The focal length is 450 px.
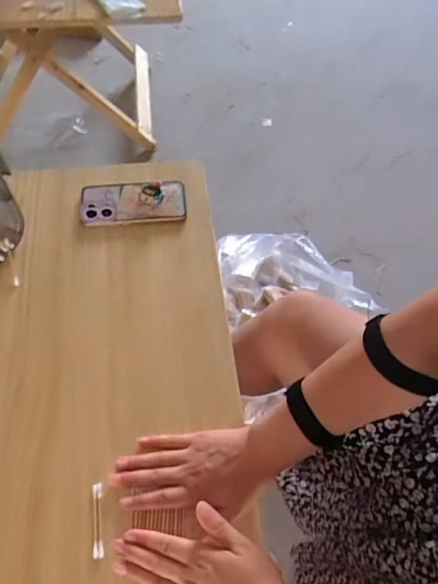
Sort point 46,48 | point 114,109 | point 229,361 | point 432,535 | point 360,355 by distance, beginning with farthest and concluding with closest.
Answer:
point 114,109 > point 46,48 > point 229,361 > point 432,535 > point 360,355

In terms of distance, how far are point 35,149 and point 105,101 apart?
17.48 inches

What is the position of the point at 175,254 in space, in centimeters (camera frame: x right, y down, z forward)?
(-6.7, -5.9, 69.9)

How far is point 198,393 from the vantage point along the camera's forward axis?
59.8 centimetres

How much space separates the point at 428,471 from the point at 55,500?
428 mm

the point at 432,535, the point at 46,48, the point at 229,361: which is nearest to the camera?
the point at 432,535

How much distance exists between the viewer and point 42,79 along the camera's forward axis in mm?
1504

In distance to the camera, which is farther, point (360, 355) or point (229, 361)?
point (229, 361)

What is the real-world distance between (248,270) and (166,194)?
552 millimetres

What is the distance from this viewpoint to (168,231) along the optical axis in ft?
2.311

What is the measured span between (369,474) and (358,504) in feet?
0.323

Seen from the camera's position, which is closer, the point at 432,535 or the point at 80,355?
the point at 432,535

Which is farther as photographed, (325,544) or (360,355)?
(325,544)

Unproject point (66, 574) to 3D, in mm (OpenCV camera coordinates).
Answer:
(-168, 312, 493)

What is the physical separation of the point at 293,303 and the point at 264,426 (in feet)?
0.619

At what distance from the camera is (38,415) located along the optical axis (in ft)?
1.858

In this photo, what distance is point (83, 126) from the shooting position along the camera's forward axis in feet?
5.463

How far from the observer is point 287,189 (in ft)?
7.145

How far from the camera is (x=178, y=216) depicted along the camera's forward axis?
70.7cm

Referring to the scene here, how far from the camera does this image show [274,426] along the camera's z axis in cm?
46.3

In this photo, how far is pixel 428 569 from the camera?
460 mm

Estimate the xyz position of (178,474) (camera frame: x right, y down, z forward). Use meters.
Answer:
(-0.045, 0.204, 0.498)

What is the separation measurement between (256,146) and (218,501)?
165.0cm
